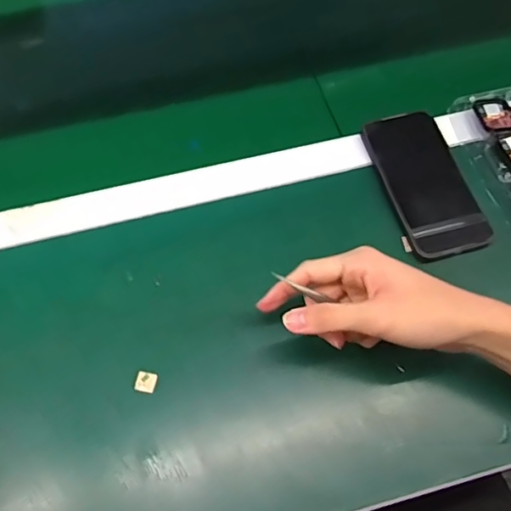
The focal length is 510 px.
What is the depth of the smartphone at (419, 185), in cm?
50.6
